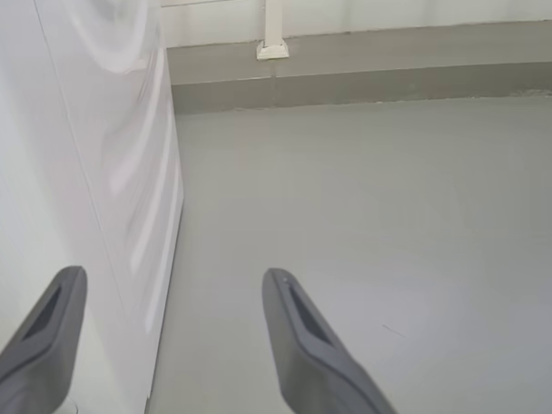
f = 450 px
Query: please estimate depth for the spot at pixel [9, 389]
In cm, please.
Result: About 6.2 cm
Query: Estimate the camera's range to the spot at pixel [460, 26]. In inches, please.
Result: About 49.8 in
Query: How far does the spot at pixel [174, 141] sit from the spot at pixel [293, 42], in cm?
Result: About 64.2 cm
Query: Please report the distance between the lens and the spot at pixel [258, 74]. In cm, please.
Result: About 105.6 cm
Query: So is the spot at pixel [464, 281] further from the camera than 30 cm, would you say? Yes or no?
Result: Yes
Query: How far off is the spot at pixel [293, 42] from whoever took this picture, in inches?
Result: About 47.8 in
